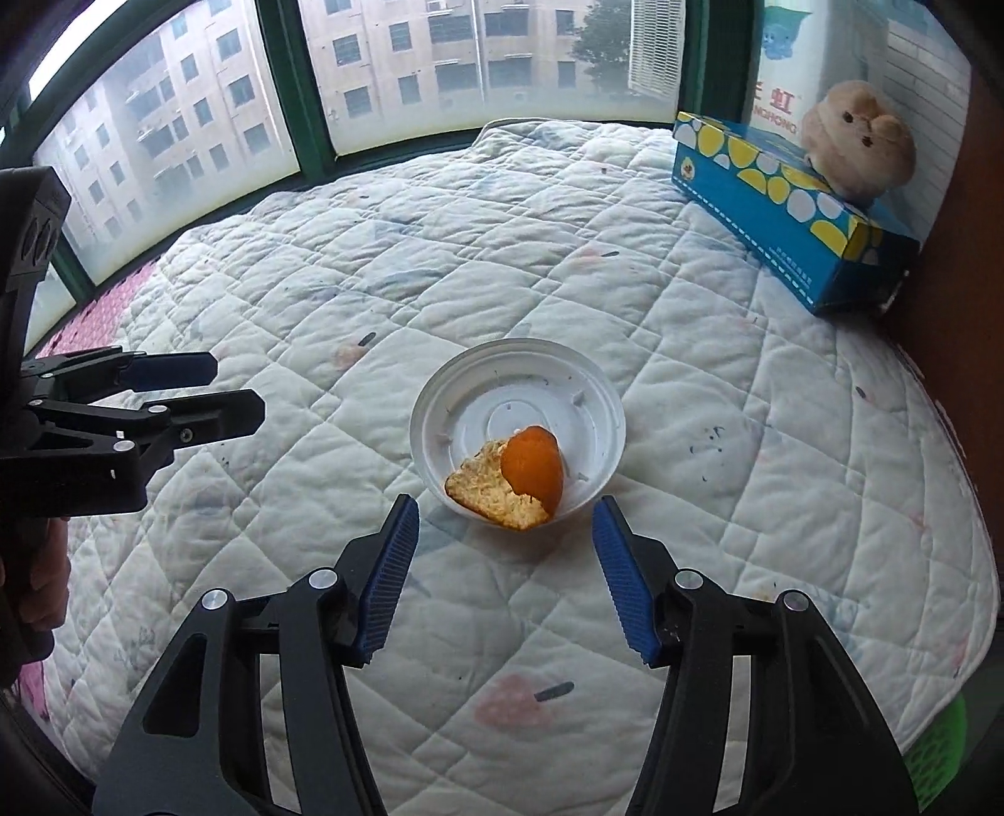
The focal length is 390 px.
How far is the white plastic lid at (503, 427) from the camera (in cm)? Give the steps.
Physical size: about 9.8 cm
Edge pixels: (409, 426), (625, 430)
Size in pixels = sqrt((625 - 409)^2 + (430 - 426)^2) = 216 px
Distance from the camera = focal length * physical size / size in pixels = 390 * 9.8 / 216 = 17.7 cm
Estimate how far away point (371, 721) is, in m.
0.110
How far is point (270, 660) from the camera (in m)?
0.123
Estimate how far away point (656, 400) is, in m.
0.189
